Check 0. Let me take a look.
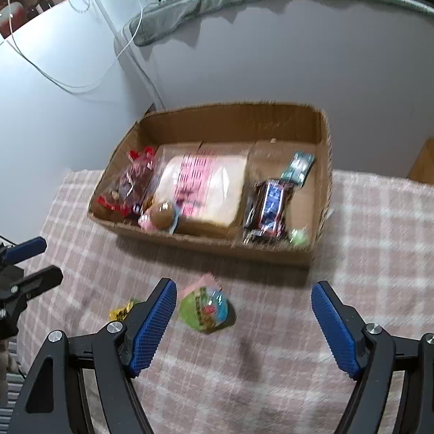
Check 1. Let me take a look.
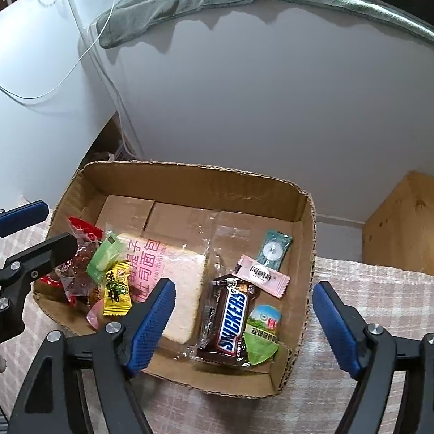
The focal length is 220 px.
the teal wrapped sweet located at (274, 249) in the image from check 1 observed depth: 211 millimetres
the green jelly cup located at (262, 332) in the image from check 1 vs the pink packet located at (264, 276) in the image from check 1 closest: The green jelly cup
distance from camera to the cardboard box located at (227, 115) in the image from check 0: 255 millimetres
